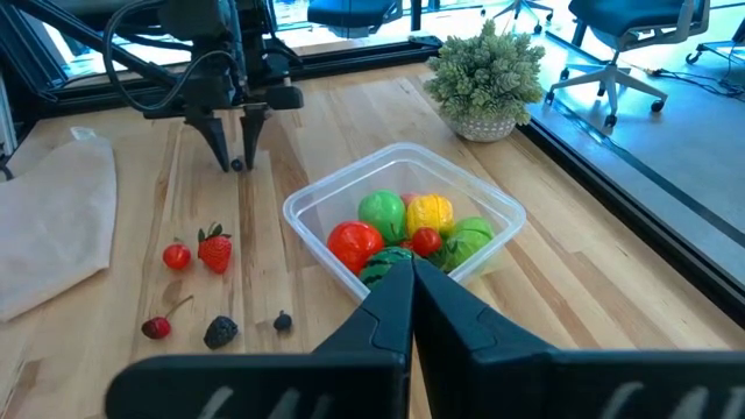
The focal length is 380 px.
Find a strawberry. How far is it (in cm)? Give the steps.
Pixel: (215, 246)
Edge pixels: (198, 248), (231, 248)
Apparent span = 231 - 198 = 33 px
True span ≈ 3.1 cm
Distance = focal length * true span / apparent span = 380 * 3.1 / 33 = 35.7 cm
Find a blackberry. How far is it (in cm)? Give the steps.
Pixel: (221, 333)
Edge pixels: (207, 345), (232, 320)
Apparent span = sqrt((232 - 207)^2 + (345 - 320)^2) = 35 px
True span ≈ 2.8 cm
Distance = focal length * true span / apparent span = 380 * 2.8 / 35 = 30.4 cm
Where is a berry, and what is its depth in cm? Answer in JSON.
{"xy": [283, 324], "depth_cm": 32.8}
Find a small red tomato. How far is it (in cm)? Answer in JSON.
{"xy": [425, 240], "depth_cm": 34.5}
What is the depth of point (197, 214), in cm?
44.4
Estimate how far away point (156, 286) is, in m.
0.368
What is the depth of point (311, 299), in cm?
35.3
